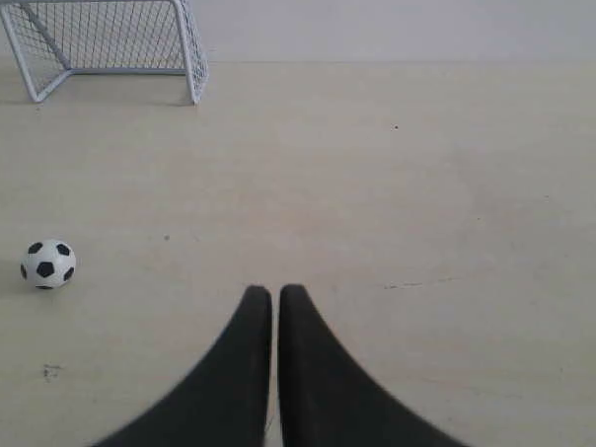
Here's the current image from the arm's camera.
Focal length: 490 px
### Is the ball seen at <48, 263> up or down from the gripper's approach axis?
Down

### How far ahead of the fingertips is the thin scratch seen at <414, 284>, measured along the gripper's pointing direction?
19.5 centimeters

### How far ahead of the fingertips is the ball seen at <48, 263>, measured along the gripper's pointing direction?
19.3 centimeters

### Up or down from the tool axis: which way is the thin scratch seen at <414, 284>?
Down

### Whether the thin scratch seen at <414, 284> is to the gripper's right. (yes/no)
Yes

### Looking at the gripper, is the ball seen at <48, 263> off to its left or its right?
Left

